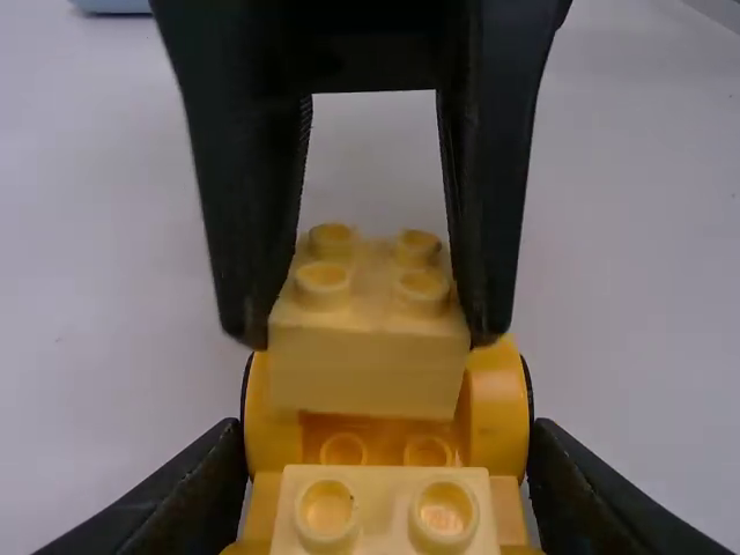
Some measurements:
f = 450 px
[request] How far away from the fingertips is the pale yellow block located at (x=382, y=522)? (in mm) A rough figure will do.
[reply] 33 millimeters
